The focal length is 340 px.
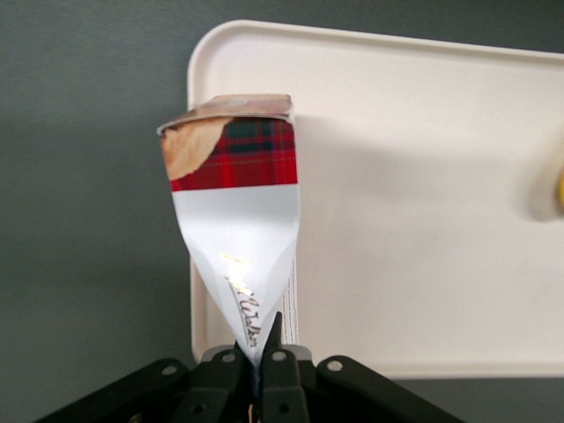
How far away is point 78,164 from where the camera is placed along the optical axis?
22.7 cm

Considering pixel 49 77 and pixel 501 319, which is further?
pixel 501 319

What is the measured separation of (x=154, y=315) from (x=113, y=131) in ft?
0.465

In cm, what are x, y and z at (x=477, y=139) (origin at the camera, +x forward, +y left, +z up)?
(24.9, -14.1, 5.6)

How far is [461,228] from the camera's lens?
10.61 inches

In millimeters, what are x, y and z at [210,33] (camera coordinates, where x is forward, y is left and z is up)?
(208, 46, 112)

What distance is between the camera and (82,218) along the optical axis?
238 mm

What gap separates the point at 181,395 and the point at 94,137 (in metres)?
0.184

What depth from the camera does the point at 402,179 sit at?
252mm

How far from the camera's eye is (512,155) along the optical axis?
25.5 centimetres

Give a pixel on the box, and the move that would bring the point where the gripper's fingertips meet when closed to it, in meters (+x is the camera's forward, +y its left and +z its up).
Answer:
(235,211), offset (-0.046, 0.005, 0.054)

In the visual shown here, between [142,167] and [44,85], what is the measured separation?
7.4 cm

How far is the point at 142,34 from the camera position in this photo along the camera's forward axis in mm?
208

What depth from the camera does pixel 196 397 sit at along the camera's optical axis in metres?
0.089

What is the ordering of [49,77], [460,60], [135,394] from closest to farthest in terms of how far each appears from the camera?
[135,394] < [49,77] < [460,60]

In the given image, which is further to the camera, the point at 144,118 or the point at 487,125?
the point at 487,125

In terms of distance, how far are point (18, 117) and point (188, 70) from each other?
111mm

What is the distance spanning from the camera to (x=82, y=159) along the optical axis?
22.6 centimetres
